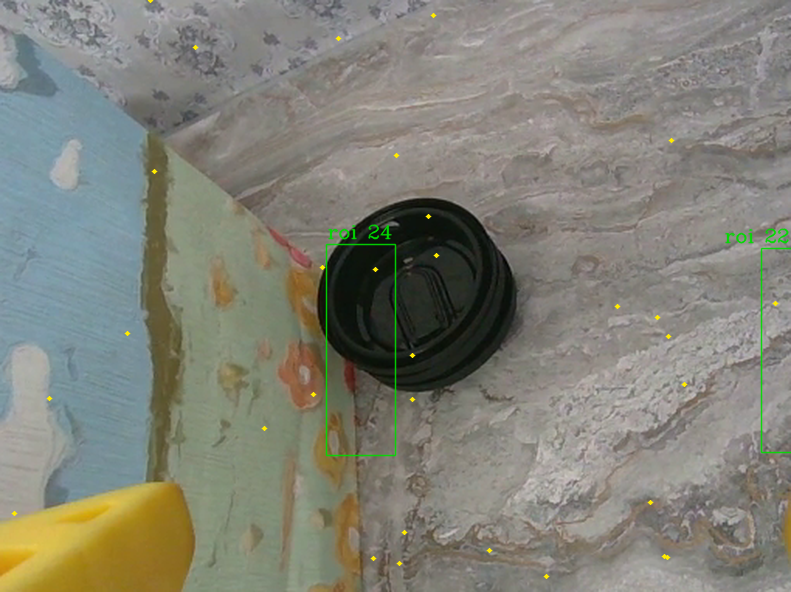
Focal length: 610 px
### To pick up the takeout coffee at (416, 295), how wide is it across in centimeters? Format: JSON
{"answer_cm": 8.6}

